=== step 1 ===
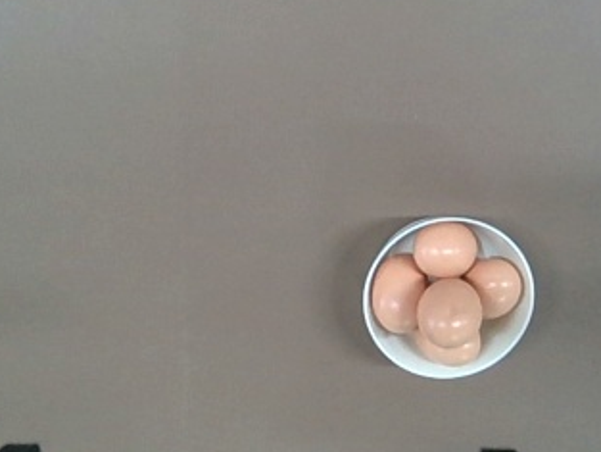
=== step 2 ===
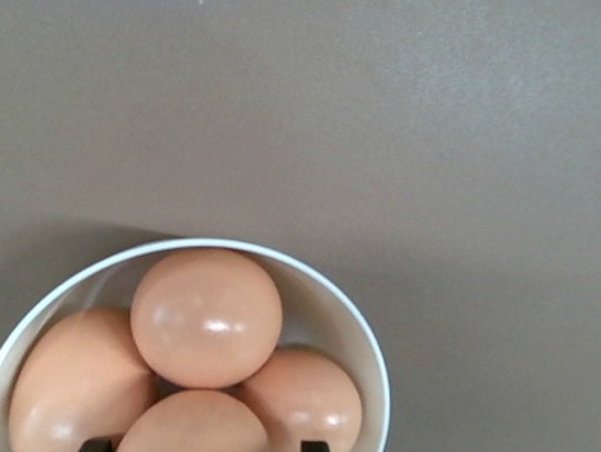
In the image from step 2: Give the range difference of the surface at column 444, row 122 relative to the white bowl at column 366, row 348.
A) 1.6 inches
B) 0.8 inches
A) 1.6 inches
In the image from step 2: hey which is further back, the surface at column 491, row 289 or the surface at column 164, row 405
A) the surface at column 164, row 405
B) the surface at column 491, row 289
B) the surface at column 491, row 289
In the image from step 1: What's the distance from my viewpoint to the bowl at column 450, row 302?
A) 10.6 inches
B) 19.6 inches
B) 19.6 inches
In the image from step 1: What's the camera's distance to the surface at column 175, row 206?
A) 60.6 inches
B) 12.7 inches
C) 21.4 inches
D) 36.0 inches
C) 21.4 inches
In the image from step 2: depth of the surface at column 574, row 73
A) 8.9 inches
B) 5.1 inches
A) 8.9 inches
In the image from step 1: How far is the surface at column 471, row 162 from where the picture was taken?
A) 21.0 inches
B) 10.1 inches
A) 21.0 inches
